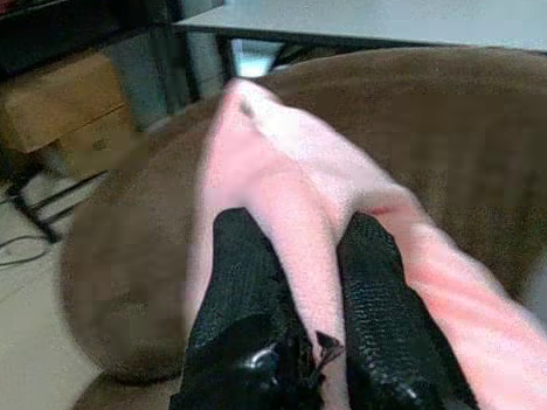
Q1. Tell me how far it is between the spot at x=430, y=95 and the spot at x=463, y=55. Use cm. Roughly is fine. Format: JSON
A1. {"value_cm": 7}

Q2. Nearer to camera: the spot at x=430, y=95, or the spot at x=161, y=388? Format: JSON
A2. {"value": "spot at x=430, y=95"}

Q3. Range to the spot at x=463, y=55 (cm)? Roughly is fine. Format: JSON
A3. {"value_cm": 57}

